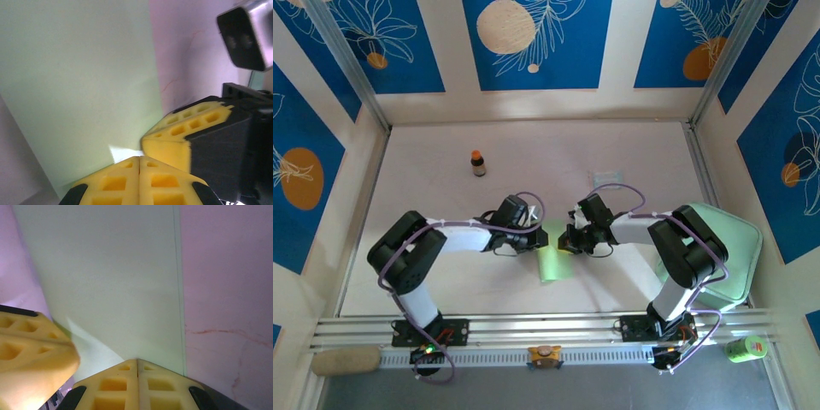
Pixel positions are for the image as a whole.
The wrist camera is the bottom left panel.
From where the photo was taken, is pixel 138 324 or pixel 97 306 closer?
pixel 138 324

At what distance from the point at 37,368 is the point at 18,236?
154 mm

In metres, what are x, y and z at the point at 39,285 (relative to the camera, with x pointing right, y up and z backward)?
(-0.098, 0.023, -0.170)

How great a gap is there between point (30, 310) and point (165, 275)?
92 mm

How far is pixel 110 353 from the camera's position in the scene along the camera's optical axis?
4.49 inches

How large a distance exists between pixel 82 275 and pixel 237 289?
0.085m

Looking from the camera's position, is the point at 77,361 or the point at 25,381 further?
the point at 77,361

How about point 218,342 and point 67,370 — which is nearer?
point 218,342

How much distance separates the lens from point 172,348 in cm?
7.2

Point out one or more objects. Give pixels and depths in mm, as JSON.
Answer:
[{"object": "paper", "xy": [107, 269], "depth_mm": 85}]

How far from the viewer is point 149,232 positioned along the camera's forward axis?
2.40 inches

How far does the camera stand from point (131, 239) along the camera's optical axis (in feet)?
0.223

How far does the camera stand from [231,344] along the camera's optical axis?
5.4 cm

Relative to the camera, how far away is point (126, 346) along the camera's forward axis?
0.319 feet

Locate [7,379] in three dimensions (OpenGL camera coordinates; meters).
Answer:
(-0.052, -0.029, -0.067)

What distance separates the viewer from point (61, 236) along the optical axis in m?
0.106

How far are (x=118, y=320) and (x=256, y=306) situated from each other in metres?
0.065

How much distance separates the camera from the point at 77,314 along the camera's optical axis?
128mm
